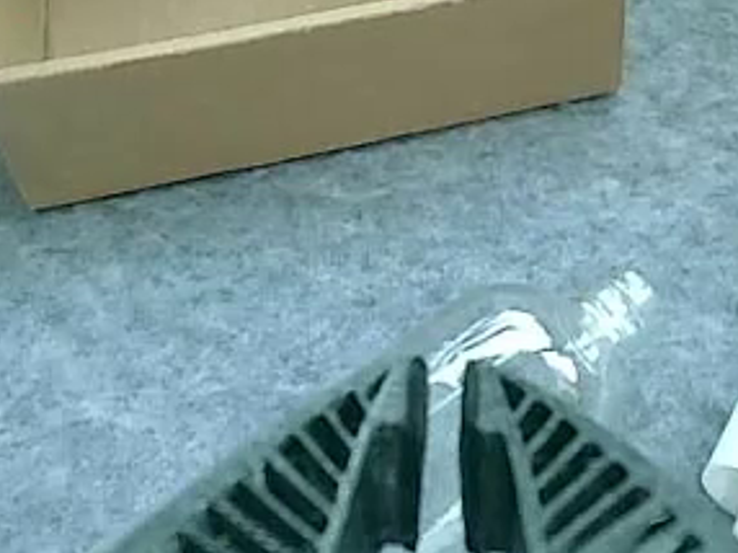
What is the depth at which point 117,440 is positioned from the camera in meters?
0.25

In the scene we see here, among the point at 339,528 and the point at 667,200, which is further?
the point at 667,200

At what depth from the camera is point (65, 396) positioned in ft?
0.84

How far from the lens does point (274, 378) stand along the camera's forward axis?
0.25 meters

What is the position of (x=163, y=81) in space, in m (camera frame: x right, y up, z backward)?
(-0.046, 0.044, -0.269)

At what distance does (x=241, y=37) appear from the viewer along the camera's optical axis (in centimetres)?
26.4

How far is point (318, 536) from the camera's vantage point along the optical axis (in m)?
0.11

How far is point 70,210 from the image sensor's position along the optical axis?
11.65 inches

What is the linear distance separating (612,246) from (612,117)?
0.04m

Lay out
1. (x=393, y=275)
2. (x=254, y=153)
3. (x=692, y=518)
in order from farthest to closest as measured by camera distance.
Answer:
1. (x=254, y=153)
2. (x=393, y=275)
3. (x=692, y=518)

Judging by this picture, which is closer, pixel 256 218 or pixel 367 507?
pixel 367 507

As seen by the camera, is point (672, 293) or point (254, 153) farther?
point (254, 153)

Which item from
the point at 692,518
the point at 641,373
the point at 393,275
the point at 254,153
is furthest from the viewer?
the point at 254,153

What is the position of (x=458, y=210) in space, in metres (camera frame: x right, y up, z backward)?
(0.021, 0.016, -0.278)

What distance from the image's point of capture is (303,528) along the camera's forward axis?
0.11 metres

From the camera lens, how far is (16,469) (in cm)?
24.7

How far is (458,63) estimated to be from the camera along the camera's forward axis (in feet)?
0.92

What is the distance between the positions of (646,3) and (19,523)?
0.685ft

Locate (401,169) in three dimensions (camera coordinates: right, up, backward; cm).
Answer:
(0.8, 2.7, -29.0)

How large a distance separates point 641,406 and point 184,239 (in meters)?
0.12

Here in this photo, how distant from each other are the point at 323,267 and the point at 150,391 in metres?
0.05
